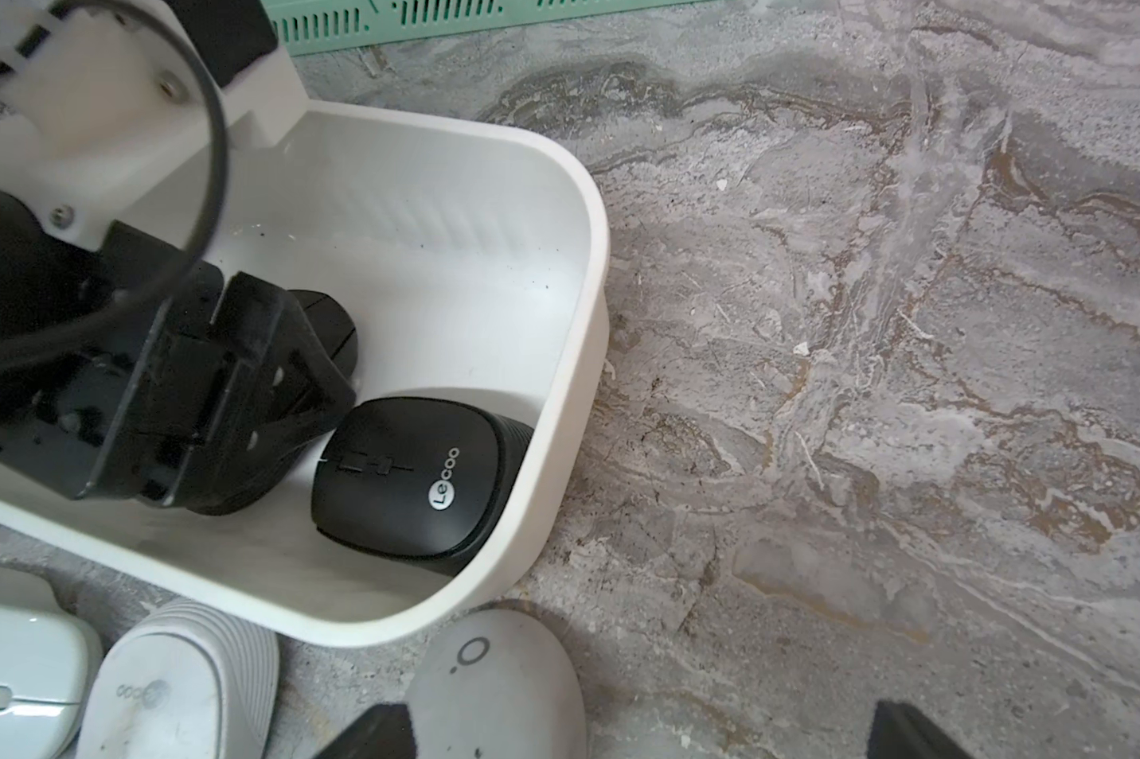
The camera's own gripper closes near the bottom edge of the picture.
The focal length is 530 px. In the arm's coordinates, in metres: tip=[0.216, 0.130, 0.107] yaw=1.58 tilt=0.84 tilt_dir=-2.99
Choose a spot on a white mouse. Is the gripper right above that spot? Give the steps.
White mouse: pixel (179, 706)
Going straight down, the gripper lands at: (692, 690)
Offset right in the image: about -0.171 m
Offset up in the image: about -0.005 m
Image right, in the arm's axes = (cos(yaw), sin(yaw)) = (cos(1.58), sin(1.58)) = (-0.009, 1.000)
Image up, in the arm's axes = (-sin(yaw), cos(yaw)) = (-1.000, -0.009)
Move = offset right * image right + offset up * image up = -0.171 * (-0.009, 1.000) + (-0.005) * (-1.000, -0.009) = (0.007, -0.171) m
Goal = tip + move = (0.216, 0.130) + (0.007, -0.171) = (0.223, -0.041) m
Length of the move = sqrt(0.007^2 + (-0.171)^2) = 0.171 m
Lined up (within 0.02 m)? 0.171 >= 0.02, so no
